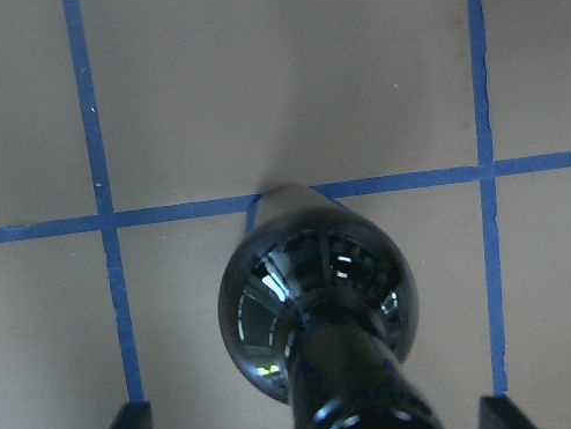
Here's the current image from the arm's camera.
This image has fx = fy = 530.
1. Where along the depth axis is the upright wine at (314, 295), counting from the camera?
Around 6.6 in.
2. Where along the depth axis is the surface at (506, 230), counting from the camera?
Around 13.6 in.
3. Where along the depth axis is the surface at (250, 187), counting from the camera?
Around 13.3 in.
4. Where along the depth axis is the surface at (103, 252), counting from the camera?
Around 13.4 in.
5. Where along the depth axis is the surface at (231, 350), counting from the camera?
Around 7.5 in.
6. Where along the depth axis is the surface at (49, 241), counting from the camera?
Around 13.3 in.
